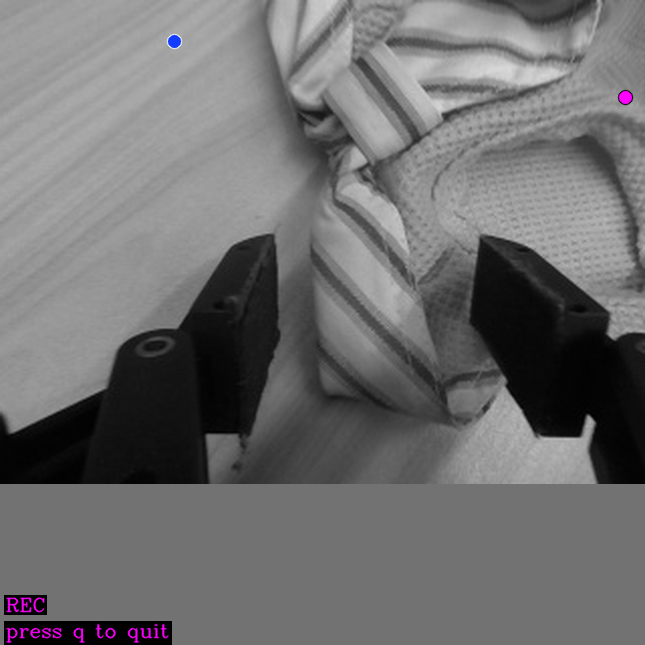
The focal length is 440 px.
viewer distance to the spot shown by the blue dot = 141 millimeters
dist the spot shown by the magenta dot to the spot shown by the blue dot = 140 millimeters
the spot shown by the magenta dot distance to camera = 126 millimeters
